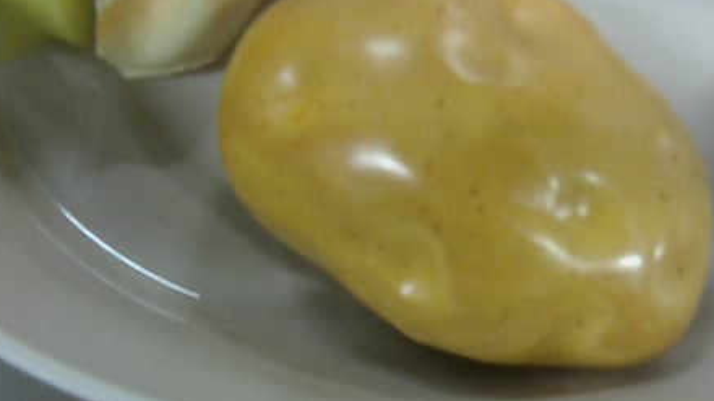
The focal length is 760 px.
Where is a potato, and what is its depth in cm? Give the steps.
Location: (435, 130)
Edge pixels: (273, 5), (687, 324)
Size in the image = sqrt((687 - 273)^2 + (324 - 5)^2) = 523 px
True size: about 9.8 cm
Distance = focal length * true size / size in the image = 760 * 9.8 / 523 = 14.2 cm
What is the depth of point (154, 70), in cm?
15.9
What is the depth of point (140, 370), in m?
0.13
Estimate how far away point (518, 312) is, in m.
0.14
